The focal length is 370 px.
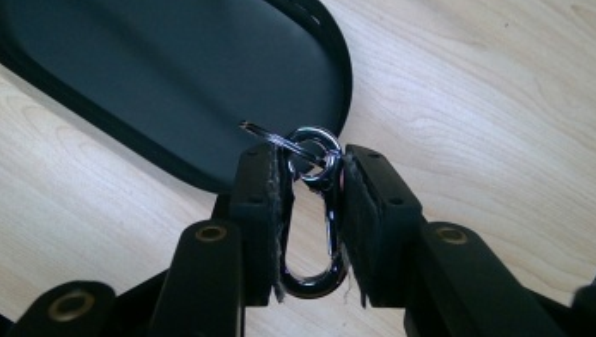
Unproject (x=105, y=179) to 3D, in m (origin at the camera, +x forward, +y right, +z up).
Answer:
(0.271, -0.144, -0.008)

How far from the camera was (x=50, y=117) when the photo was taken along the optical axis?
269 millimetres

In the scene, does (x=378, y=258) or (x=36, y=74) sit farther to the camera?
(x=36, y=74)

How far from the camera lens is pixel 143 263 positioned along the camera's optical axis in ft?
0.895

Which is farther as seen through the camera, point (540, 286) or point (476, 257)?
point (540, 286)

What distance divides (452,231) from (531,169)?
0.257 metres

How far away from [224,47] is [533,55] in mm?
234

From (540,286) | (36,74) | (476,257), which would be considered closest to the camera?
(476,257)

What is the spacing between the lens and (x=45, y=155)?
10.59 inches

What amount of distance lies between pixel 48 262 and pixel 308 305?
19.6cm

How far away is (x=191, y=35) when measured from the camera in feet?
0.898

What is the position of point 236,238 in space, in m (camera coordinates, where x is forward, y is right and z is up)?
(0.071, -0.012, -0.013)

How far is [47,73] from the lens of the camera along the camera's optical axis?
0.881 feet

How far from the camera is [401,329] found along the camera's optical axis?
28.3 centimetres

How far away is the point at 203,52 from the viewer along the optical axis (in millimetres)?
274

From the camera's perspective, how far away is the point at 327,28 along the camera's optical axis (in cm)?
27.0

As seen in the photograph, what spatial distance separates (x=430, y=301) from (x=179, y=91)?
0.810ft

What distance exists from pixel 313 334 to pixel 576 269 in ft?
0.668

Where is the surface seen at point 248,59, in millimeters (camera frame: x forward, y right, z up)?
(276, -37, 81)

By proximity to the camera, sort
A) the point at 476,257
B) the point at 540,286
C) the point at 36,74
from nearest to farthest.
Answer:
the point at 476,257, the point at 36,74, the point at 540,286

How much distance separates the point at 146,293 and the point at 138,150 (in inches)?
8.63

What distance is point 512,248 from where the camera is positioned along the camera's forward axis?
0.287 meters

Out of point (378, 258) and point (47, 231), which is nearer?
point (378, 258)
